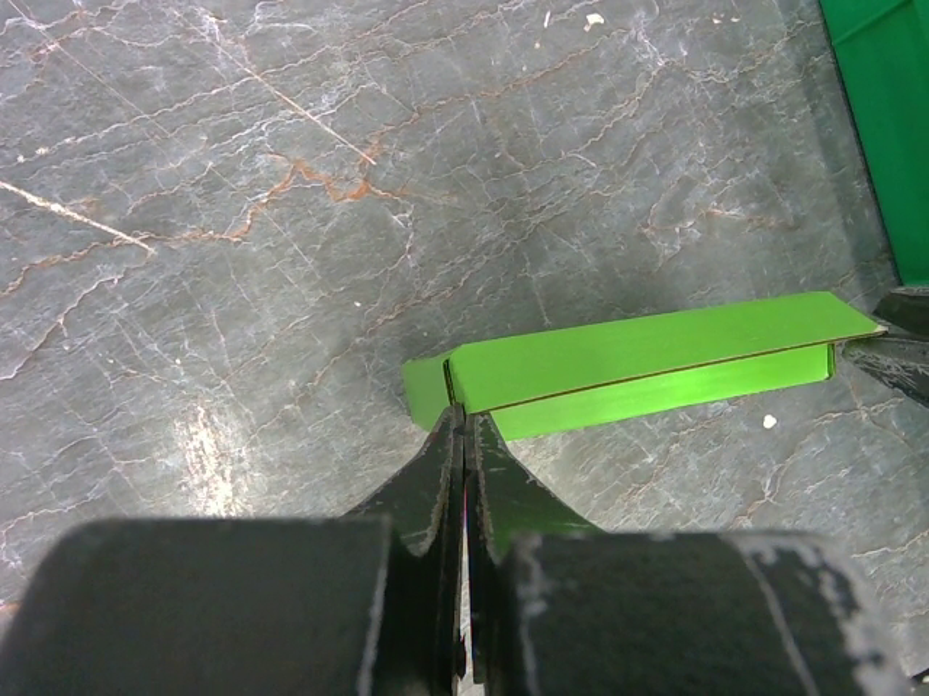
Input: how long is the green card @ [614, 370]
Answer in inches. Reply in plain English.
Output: 6.1 in, roughly.
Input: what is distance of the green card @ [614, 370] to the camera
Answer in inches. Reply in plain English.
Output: 5.9 in from the camera.
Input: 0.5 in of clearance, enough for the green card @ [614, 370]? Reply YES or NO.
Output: NO
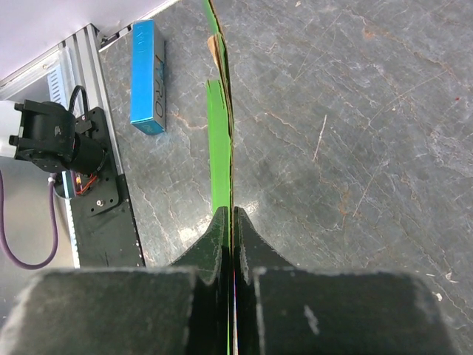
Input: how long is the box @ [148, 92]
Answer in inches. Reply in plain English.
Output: 7.7 in, roughly.
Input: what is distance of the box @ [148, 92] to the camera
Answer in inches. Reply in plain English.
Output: 17.8 in from the camera.
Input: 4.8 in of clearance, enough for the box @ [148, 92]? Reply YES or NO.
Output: YES
